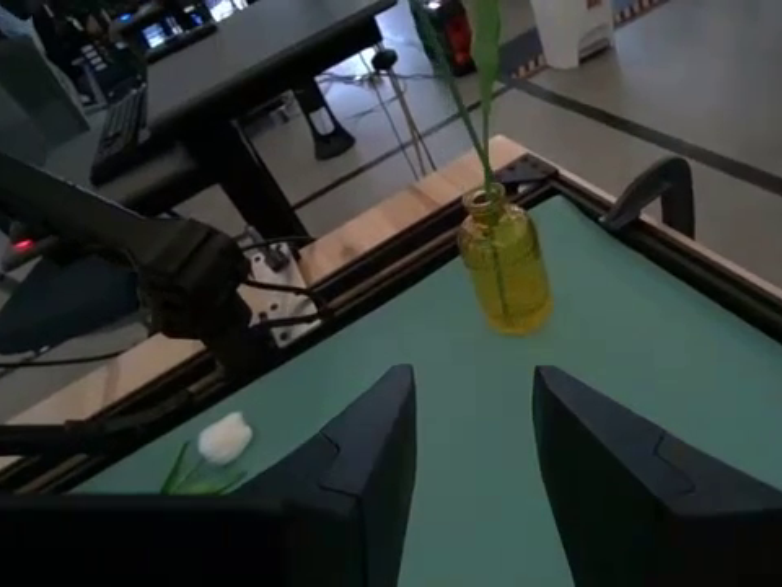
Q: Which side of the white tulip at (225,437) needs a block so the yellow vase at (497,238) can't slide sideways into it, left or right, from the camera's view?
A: Right
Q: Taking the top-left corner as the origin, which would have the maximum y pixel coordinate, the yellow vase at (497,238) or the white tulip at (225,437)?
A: The white tulip
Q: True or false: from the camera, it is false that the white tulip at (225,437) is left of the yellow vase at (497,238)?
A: False
